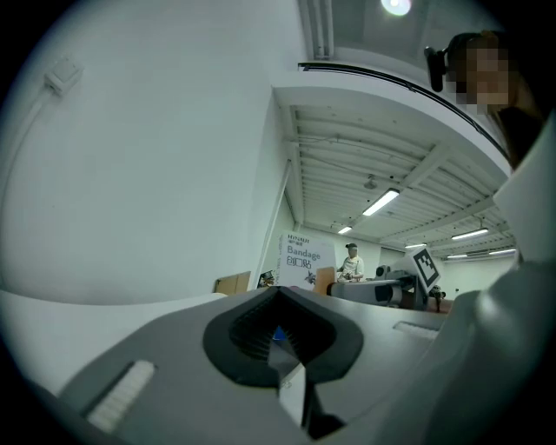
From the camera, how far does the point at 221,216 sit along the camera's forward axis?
0.800m

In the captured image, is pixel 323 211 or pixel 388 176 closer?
pixel 388 176

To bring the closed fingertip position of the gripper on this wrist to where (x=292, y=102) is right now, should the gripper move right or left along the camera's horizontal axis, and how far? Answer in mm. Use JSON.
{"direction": "right", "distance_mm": 133}

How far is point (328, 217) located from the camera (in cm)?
439.6

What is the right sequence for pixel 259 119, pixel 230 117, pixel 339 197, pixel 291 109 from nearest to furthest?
pixel 230 117, pixel 259 119, pixel 291 109, pixel 339 197

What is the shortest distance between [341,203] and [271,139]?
2.714m

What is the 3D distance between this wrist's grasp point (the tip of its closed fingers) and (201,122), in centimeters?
71.7

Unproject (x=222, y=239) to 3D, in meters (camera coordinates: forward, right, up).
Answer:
(0.853, -0.375, -0.125)

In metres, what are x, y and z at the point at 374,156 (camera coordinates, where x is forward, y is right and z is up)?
(1.542, 1.420, 0.943)

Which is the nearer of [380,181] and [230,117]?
[230,117]

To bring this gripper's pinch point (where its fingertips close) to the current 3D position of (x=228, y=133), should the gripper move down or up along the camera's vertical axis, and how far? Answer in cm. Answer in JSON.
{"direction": "up", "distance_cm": 56.8}

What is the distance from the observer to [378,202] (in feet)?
6.590

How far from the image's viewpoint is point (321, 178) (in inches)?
99.21

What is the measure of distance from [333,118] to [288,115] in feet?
1.799

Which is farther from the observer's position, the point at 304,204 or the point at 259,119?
the point at 304,204

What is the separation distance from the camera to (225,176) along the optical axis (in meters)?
0.739

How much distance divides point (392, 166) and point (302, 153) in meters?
1.448

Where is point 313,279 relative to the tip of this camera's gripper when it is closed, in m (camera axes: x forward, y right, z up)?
(0.044, 0.037, -0.020)

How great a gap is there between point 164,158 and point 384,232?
5.563m

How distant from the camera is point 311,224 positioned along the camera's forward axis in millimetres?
5120

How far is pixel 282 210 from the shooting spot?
3.264m

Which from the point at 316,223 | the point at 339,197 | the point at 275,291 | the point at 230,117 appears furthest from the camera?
the point at 316,223

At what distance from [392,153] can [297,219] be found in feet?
11.787

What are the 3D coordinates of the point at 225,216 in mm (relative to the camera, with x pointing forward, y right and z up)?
(834, -347, 30)

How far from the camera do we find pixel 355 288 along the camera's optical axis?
140mm

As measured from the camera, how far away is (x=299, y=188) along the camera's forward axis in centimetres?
286.5

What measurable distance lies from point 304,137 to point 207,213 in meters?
1.728
